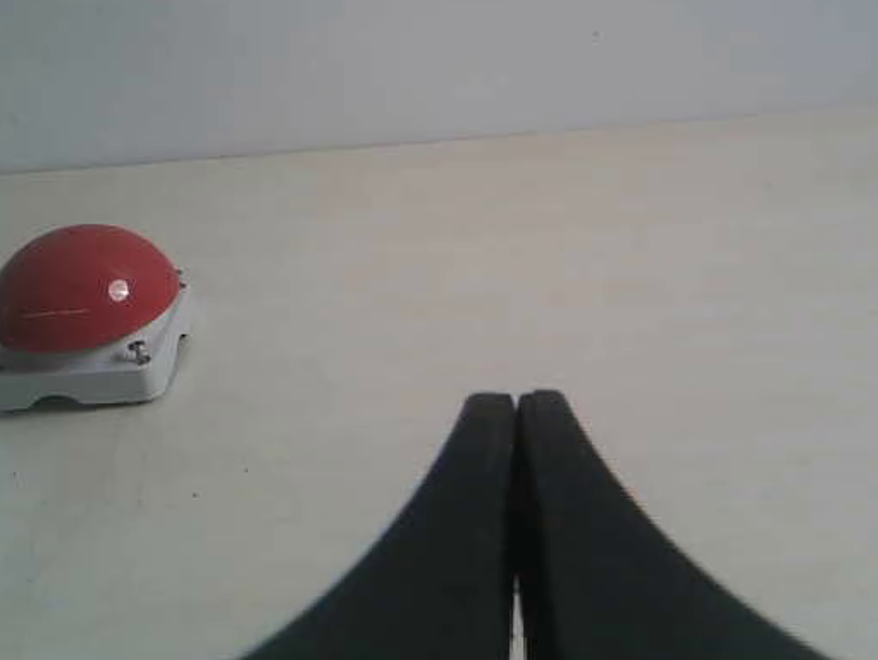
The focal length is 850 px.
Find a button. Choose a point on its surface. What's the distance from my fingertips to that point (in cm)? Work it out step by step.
Where the fingertips would meet: pixel (517, 457), depth ≈ 12.0 cm
Button: pixel (85, 290), depth ≈ 41.8 cm
Forward = object depth - fingertip depth = 41.8 - 12.0 = 29.8 cm
Right of the fingertips ≈ -20.8 cm
Down from the fingertips ≈ 0.1 cm
Distance = √(forward² + right² + down²) = √(29.8² + (-20.8)² + 0.1²) = 36.3 cm
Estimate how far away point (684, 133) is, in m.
0.674
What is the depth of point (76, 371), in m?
0.418
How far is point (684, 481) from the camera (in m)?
0.367
